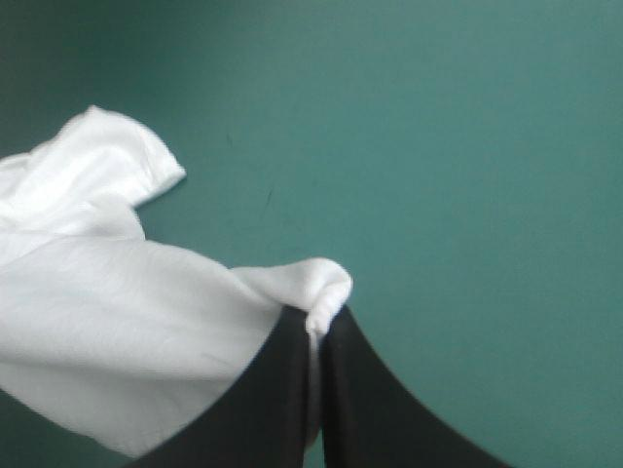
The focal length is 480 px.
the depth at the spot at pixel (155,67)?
approximately 37.7 centimetres
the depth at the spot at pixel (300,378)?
approximately 8.5 centimetres
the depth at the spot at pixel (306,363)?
approximately 9.2 centimetres
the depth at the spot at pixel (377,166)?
approximately 38.8 centimetres
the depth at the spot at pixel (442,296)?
approximately 37.5 centimetres
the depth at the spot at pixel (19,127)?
approximately 35.5 centimetres
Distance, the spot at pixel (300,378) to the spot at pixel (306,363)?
approximately 0.7 centimetres
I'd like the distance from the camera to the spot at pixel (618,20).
approximately 44.4 centimetres
